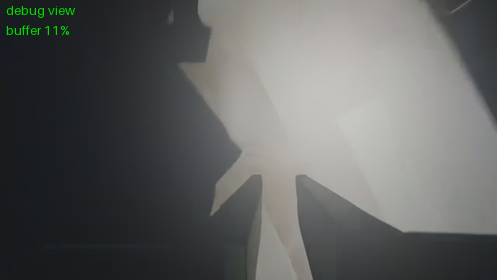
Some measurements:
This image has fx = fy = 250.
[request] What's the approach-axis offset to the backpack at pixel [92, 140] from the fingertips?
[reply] About 5.6 cm.
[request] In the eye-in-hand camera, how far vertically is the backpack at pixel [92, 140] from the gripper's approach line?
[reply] Up by 0.1 cm.
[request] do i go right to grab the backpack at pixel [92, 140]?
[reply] No.
